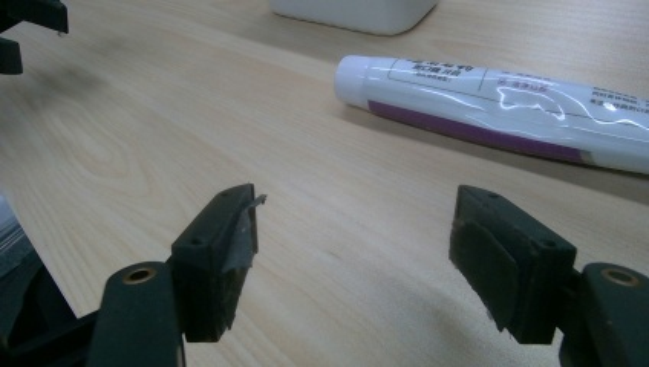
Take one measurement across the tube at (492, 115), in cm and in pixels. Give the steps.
Actual size ≈ 3.5 cm
Edges: (487, 146), (501, 71)
Apparent size = √((501 − 487)² + (146 − 71)²) = 76 px
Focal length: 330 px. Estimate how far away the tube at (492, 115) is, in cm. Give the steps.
Depth = focal length × actual size / apparent size = 330 × 3.5 / 76 = 15.2 cm
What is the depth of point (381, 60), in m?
0.179
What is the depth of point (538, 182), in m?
0.150
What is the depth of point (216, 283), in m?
0.068
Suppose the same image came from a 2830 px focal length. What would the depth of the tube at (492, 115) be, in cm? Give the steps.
Depth = focal length × actual size / apparent size = 2830 × 3.5 / 76 = 130.3 cm
